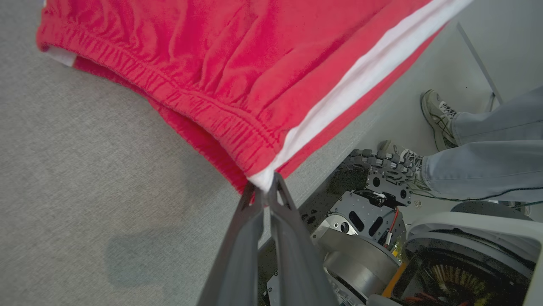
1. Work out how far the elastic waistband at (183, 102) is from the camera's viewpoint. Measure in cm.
13.8 cm, roughly.
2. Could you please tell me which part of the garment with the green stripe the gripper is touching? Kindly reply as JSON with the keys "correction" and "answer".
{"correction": "The stripe on the garment is white, not green.", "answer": "The gripper is at a corner of the garment, at the end of its gathered edge."}
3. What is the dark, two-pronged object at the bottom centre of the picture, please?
The robot's gripper
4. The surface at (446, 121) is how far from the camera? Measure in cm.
82.7 cm or so.
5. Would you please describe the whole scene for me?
A dark gripper reaches in from the bottom and meets the corner of a red garment with a white stripe, which lies on a grey surface. To the right, beyond the edge of that surface, there are metal mechanical parts and a white-framed object. A person's legs and shoes can also be seen on the right.
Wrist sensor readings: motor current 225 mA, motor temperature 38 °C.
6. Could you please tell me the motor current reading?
The motor current reading is 225 mA.
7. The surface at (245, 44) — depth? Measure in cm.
The depth is 16.3 cm.
